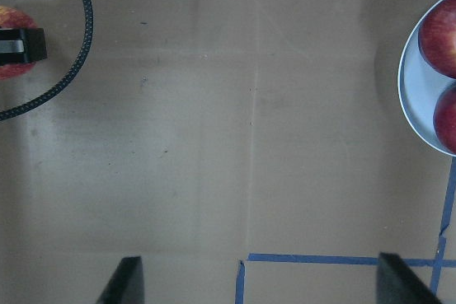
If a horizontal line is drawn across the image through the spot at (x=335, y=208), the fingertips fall below it.
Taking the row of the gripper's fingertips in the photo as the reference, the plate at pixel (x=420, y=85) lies above it.
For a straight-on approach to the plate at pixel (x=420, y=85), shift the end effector 19.1cm to the right and 7.3cm up.
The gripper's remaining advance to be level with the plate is 25.8cm.
